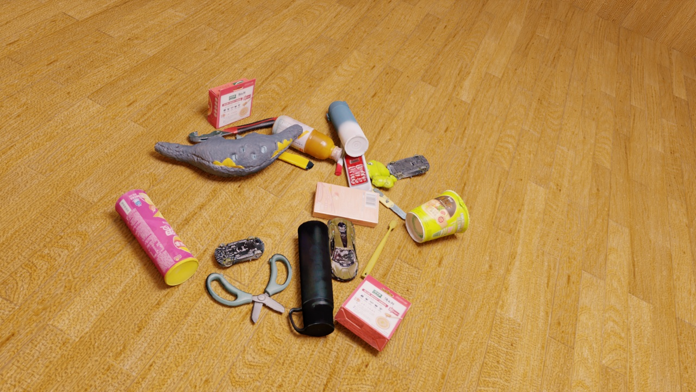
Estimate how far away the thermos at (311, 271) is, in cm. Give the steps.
Edges: (308, 221), (312, 336)
Physical span across the line of sight ≈ 23.8 cm
Span in pixels = √((312 - 308)² + (336 - 221)²) = 115 px
Focal length ≈ 500 px
Depth = focal length × physical span / span in pixels = 500 × 23.8 / 115 = 103.5 cm
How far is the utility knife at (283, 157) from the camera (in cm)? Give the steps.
Edges: (235, 136), (312, 167)
Physical span across the line of sight ≈ 21.2 cm
Span in pixels = √((312 - 235)² + (167 - 136)²) = 83 px
Depth = focal length × physical span / span in pixels = 500 × 21.2 / 83 = 127.7 cm
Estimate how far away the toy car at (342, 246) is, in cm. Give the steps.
Edges: (340, 218), (346, 281)
Physical span across the line of sight ≈ 14.2 cm
Span in pixels = √((346 - 340)² + (281 - 218)²) = 63 px
Depth = focal length × physical span / span in pixels = 500 × 14.2 / 63 = 112.7 cm
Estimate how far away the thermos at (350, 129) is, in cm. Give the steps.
Edges: (333, 101), (361, 155)
Physical span across the line of sight ≈ 16.4 cm
Span in pixels = √((361 - 333)² + (155 - 101)²) = 61 px
Depth = focal length × physical span / span in pixels = 500 × 16.4 / 61 = 134.4 cm
